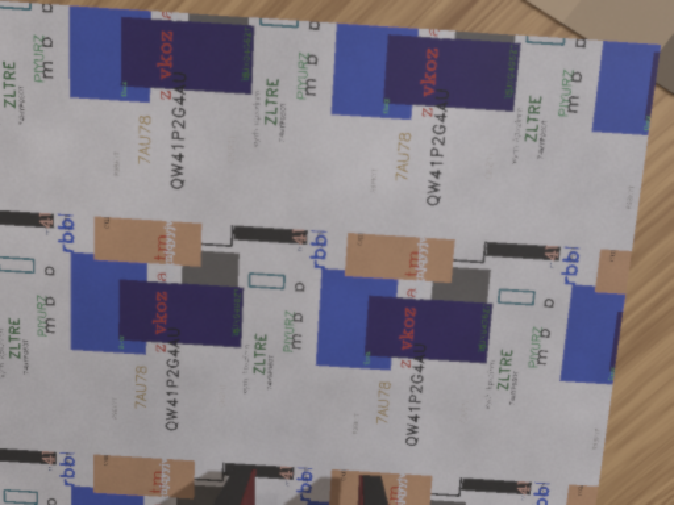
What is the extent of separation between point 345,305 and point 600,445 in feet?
0.322

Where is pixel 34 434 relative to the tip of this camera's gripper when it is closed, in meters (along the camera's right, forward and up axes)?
(-0.092, 0.013, 0.014)

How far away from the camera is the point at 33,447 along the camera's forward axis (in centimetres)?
16.7

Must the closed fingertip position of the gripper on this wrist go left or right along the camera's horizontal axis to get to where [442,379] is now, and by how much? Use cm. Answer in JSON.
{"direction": "right", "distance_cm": 4.4}

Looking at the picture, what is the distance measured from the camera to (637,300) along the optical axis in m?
0.160

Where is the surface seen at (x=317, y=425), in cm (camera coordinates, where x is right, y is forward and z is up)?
(-0.6, 16.5, -5.8)

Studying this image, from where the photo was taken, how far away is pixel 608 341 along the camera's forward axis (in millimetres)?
161

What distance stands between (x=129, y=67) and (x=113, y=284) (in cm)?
6.8

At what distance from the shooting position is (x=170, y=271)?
6.24 inches

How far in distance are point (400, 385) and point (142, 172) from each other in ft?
0.353

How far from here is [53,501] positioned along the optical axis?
0.169m

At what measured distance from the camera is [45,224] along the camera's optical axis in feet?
0.514

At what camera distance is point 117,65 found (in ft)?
0.494

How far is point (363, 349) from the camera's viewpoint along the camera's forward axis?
0.161 meters

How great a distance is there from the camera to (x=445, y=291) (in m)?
0.159

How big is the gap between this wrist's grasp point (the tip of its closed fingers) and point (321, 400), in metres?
0.029

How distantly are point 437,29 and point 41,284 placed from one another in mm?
149

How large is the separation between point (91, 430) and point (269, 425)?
6.0 cm

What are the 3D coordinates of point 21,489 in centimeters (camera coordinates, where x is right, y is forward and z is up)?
(-10.8, 16.8, -8.1)

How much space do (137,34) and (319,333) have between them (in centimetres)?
10.8

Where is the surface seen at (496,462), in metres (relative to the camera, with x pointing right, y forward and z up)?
(0.054, 0.166, -0.071)
